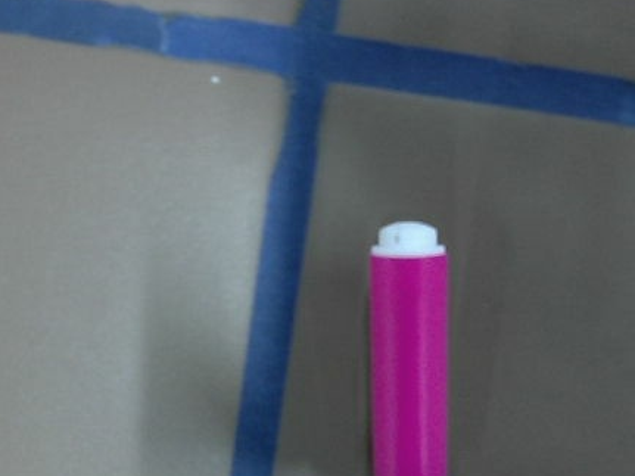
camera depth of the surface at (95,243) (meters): 0.179
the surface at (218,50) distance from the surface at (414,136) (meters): 0.052
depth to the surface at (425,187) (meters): 0.172
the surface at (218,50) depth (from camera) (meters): 0.172
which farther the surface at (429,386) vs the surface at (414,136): surface at (414,136)
